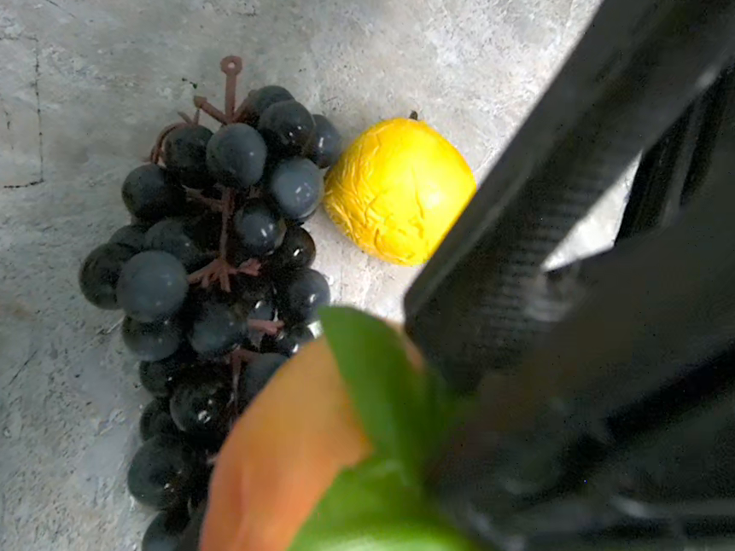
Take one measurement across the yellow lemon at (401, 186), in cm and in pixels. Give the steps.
Physical span ≈ 4.7 cm
Opposite edges: (356, 243), (442, 136)
Span in pixels = √((442 - 356)² + (243 - 136)²) = 137 px
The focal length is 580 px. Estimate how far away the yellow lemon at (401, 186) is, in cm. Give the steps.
Depth = focal length · physical span / span in pixels = 580 · 4.7 / 137 = 19.9 cm
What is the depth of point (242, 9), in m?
0.24
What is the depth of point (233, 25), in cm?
24.3
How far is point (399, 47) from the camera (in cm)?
26.3
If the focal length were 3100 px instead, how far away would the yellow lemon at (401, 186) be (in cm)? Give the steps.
Depth = focal length · physical span / span in pixels = 3100 · 4.7 / 137 = 106.4 cm
